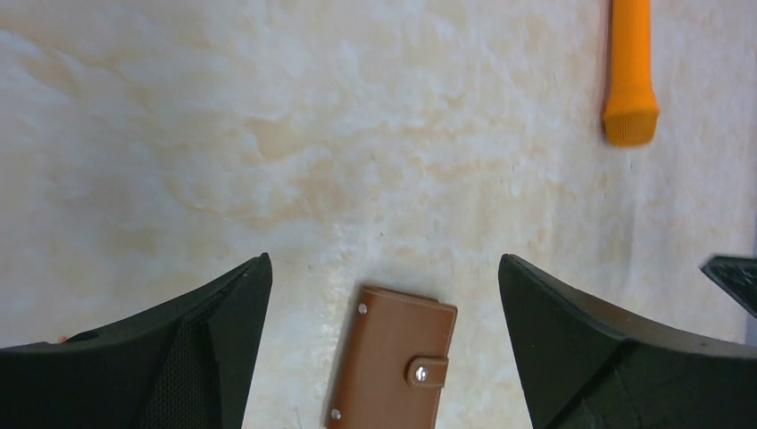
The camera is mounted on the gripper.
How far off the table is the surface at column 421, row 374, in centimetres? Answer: 2.1
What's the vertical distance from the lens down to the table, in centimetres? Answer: 24.8
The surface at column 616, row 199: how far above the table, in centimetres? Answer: 0.0
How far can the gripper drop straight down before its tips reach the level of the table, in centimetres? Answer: 11.9
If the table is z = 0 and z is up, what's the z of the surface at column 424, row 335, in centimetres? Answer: 1.7
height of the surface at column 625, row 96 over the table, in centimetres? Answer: 2.9
